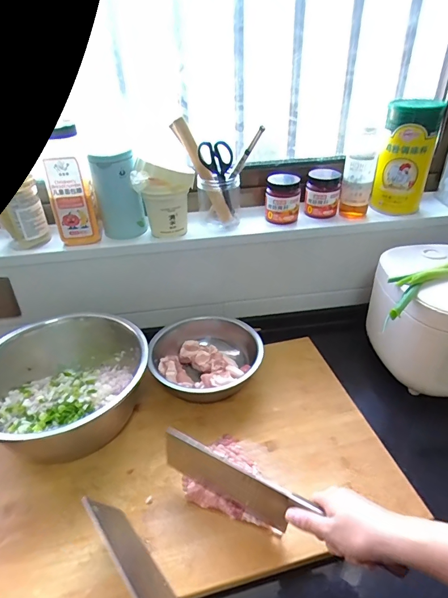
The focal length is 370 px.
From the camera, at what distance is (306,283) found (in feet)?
2.66

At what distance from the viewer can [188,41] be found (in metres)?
0.80

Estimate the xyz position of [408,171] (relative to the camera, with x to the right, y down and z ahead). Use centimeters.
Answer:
(35.1, -24.3, 71.2)

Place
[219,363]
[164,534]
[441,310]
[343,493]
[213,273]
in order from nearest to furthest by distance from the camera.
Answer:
1. [343,493]
2. [164,534]
3. [441,310]
4. [219,363]
5. [213,273]

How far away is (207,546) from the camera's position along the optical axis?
0.46 meters

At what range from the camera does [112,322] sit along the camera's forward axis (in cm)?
67.7

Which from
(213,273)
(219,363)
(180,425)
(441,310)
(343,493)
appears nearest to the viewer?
(343,493)

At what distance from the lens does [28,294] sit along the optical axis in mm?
735

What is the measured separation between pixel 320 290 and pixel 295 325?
9.8 cm

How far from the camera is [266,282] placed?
802 millimetres

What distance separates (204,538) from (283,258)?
1.673ft

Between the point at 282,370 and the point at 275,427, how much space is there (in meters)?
0.14

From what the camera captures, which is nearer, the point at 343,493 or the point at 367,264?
the point at 343,493

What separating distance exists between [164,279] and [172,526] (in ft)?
1.46

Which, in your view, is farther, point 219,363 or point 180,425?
point 219,363

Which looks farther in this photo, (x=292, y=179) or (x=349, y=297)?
(x=349, y=297)

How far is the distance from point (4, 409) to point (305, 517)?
0.50m

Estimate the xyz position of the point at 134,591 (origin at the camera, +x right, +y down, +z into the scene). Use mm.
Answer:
(-85, 279, 358)

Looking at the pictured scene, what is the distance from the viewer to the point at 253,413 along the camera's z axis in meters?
0.63

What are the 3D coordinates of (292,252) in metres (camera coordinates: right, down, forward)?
(0.139, -0.095, 0.761)

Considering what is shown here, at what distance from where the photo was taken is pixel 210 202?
0.75 m

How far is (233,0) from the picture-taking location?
2.345 ft

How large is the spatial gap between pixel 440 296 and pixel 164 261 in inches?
19.21
